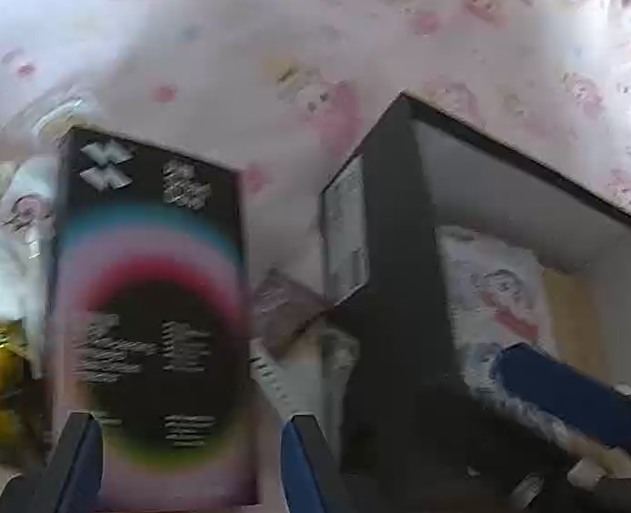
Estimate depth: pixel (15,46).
It's 325 millimetres away.
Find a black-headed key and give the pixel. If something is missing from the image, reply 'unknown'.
unknown
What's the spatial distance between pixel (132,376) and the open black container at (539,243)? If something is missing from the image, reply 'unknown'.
Looks like 380 millimetres.
